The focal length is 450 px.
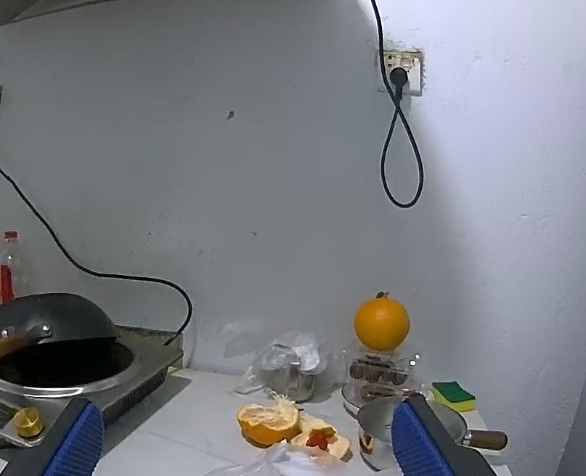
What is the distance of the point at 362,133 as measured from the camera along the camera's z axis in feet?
2.779

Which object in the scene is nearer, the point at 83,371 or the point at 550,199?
the point at 83,371

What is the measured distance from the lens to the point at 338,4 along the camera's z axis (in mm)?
834

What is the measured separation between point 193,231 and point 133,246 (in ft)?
0.464

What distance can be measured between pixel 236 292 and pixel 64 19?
2.602ft

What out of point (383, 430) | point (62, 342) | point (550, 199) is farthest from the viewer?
point (550, 199)

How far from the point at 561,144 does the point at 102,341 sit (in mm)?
992

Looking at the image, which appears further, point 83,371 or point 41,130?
point 41,130

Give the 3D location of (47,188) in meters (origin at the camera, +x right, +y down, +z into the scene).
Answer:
(-0.571, -0.128, 0.936)

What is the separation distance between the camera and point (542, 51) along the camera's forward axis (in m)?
0.785

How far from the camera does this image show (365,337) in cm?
73.0

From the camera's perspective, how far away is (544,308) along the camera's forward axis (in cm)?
82.2

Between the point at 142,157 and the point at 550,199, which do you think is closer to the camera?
the point at 550,199

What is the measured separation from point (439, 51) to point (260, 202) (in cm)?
48.1

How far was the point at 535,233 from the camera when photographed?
81.6 cm

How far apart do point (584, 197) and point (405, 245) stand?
1.368ft

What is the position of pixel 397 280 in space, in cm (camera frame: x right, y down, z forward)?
(20.5, 8.0, 85.8)

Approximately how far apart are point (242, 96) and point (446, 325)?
61.2 centimetres

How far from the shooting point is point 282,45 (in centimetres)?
85.3

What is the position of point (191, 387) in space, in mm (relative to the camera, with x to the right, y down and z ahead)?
(-195, 289, 819)

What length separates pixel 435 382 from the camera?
0.854m

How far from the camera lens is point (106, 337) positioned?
0.766m

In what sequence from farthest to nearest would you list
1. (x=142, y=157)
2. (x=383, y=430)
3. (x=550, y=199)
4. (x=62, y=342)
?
(x=142, y=157) → (x=550, y=199) → (x=62, y=342) → (x=383, y=430)
